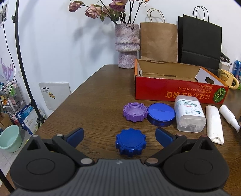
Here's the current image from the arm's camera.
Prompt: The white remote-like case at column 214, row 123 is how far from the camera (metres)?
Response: 0.191 m

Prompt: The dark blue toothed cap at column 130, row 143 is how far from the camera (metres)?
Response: 0.175 m

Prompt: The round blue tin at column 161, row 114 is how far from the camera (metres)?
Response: 0.232 m

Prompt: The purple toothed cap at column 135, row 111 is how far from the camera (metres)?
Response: 0.244 m

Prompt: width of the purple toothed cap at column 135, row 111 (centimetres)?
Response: 5.3 cm

